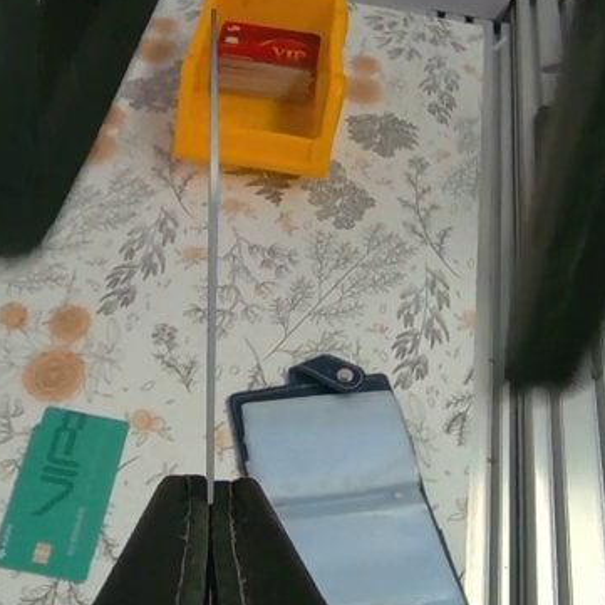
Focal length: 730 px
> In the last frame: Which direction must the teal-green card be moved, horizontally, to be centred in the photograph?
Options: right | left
right
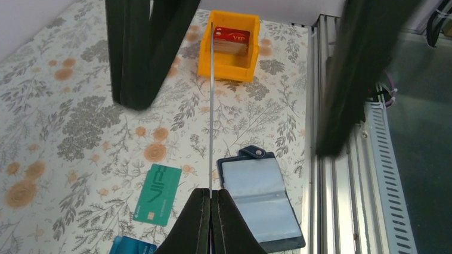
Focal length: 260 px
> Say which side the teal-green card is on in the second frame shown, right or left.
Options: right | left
left
